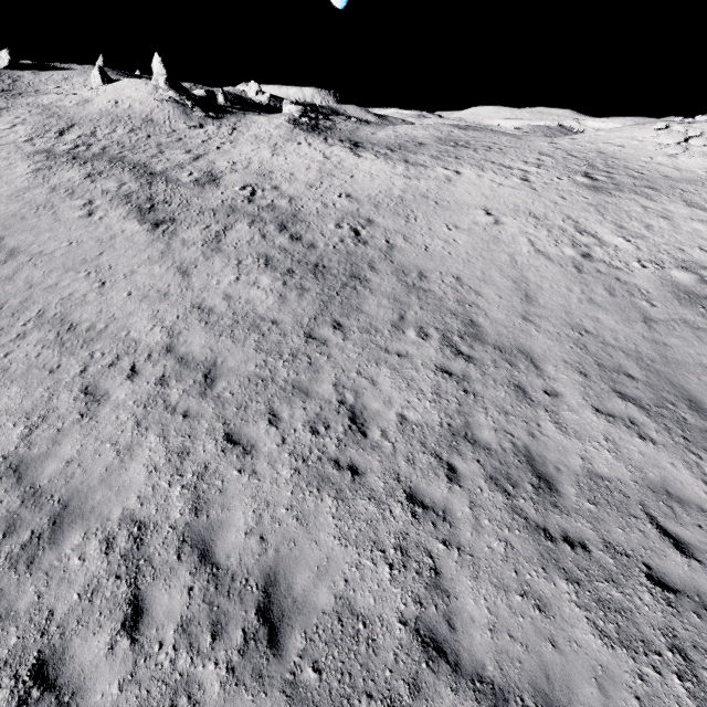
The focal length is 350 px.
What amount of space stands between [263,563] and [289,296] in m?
8.65

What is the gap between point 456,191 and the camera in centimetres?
2266

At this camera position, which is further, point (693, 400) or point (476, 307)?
point (476, 307)

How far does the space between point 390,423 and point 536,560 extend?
12.3ft

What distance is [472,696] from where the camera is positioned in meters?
4.63

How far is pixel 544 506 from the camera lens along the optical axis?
6.91m

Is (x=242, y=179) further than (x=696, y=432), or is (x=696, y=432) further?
(x=242, y=179)

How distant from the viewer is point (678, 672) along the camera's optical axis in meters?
4.94

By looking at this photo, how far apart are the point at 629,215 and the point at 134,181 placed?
28807mm

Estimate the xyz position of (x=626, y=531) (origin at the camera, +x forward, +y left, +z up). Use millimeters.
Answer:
(6562, -5076, -3312)

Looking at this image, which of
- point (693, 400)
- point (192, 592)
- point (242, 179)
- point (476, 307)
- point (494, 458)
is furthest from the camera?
point (242, 179)

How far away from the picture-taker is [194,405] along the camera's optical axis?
27.7ft

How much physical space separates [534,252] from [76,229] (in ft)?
68.4

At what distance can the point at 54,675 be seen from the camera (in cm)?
458

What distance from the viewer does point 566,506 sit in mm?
6930

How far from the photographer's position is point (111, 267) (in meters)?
13.4

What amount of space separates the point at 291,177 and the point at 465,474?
72.7 feet

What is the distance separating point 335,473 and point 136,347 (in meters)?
6.99

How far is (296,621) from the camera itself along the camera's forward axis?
519cm

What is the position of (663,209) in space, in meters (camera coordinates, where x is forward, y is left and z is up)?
(20.64, -18.09, 8.42)

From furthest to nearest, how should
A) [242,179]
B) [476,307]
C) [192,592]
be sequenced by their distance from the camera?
[242,179] → [476,307] → [192,592]

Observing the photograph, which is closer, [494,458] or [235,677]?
[235,677]

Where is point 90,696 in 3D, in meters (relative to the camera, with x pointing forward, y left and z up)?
(4.45, 3.31, -4.31)
